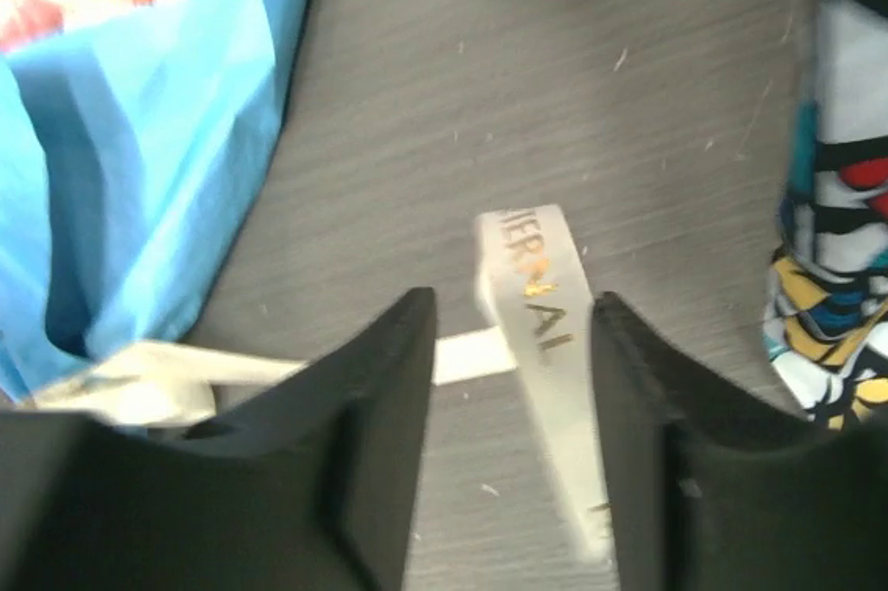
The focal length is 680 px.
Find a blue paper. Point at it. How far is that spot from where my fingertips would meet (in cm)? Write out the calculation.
Where the fingertips would meet: pixel (508, 305), depth ~ 14.9 cm
Blue paper: pixel (93, 143), depth ~ 41.0 cm
Ahead = object depth - fingertip depth = 41.0 - 14.9 = 26.1 cm
Right of the fingertips ~ -25.8 cm
Down from the fingertips ~ -6.7 cm
Straight-line distance = sqrt(ahead**2 + right**2 + down**2) = sqrt(26.1**2 + (-25.8)**2 + (-6.7)**2) = 37.3 cm
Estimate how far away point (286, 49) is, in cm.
43.4
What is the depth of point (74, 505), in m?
0.034
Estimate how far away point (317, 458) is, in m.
0.064
